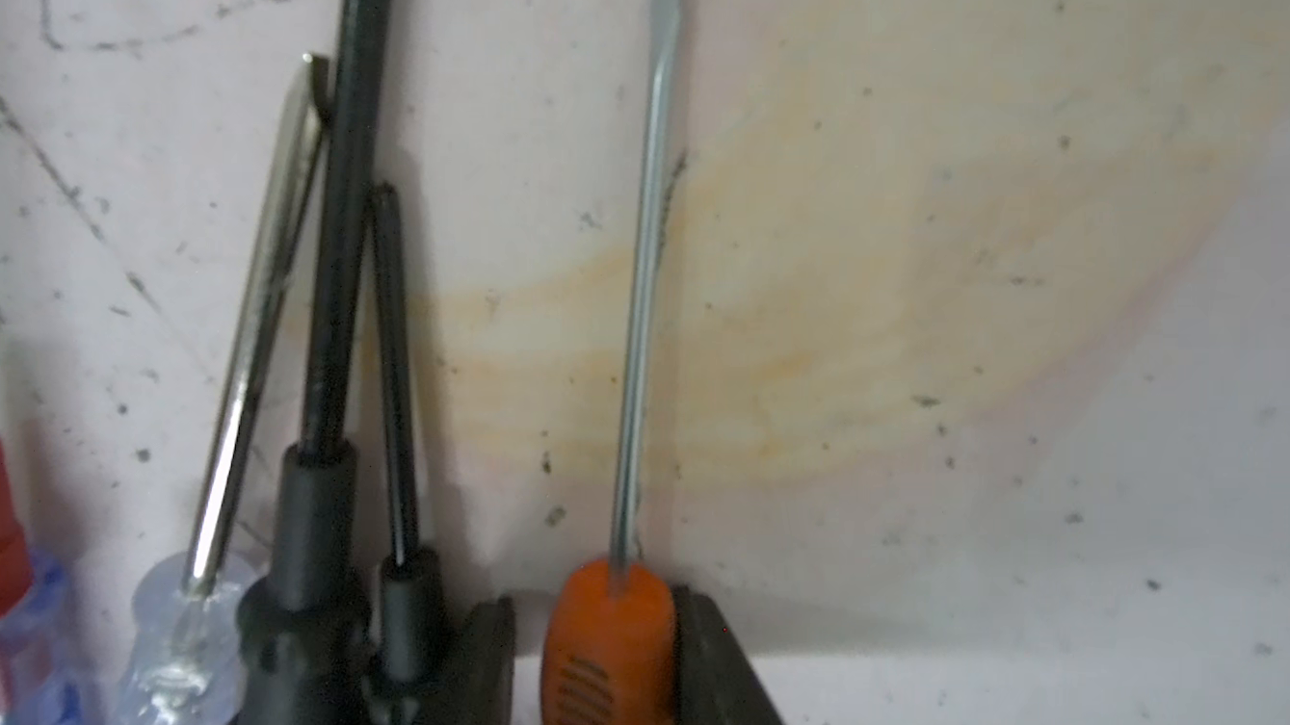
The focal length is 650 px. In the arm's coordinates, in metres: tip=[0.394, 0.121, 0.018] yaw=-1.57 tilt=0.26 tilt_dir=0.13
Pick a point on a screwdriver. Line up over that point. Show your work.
Screwdriver: pixel (609, 682)
Spot straight below the gripper: (586, 640)
Error right in the image ≈ 0.003 m
Error up in the image ≈ 0.006 m (measured in the arm's xy plane; from this camera angle, the point appears below the landing spot)
Image right, in the arm's axes = (cos(yaw), sin(yaw)) = (cos(-1.57), sin(-1.57)) = (0.001, -1.000)
Image up, in the arm's axes = (-sin(yaw), cos(yaw)) = (1.000, 0.001)
Move = error right × image right + error up × image up = 0.003 × (0.001, -1.000) + 0.006 × (1.000, 0.001) = (0.006, -0.003) m
New position = tip + move = (0.394, 0.121) + (0.006, -0.003) = (0.400, 0.118) m
Length of the move = √(0.006² + (-0.003)²) = 0.007 m
Already lined up (within 0.02 m)? 0.007 < 0.02, so yes
